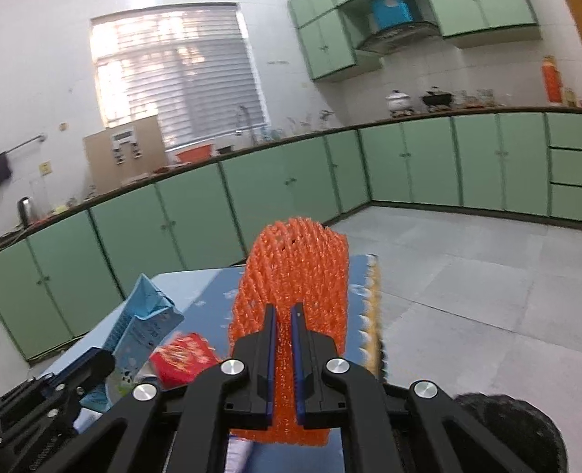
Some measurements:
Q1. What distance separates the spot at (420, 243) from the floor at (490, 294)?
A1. 0.7 meters.

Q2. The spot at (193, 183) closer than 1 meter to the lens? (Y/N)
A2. N.

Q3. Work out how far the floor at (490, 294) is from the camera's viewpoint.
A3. 1.0 meters.

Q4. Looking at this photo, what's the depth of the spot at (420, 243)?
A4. 1.7 meters.

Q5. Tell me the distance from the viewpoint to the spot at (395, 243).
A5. 1.8 meters.

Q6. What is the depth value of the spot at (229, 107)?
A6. 2.3 meters.

